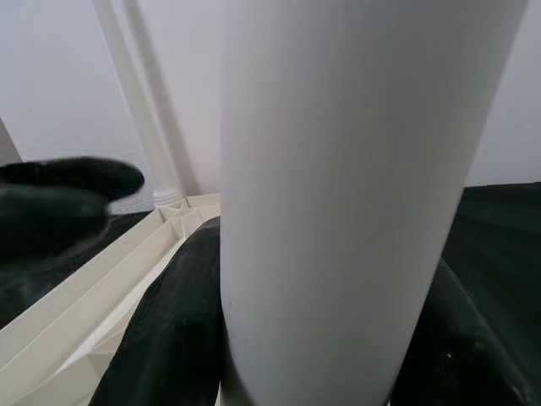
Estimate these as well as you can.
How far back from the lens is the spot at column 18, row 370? 27.7 centimeters
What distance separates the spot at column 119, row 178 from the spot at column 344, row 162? 15.9 centimeters
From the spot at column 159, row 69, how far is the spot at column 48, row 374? 41.5 centimeters
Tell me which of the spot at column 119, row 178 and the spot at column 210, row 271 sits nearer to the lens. the spot at column 210, row 271
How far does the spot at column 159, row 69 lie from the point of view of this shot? 51.3 centimeters
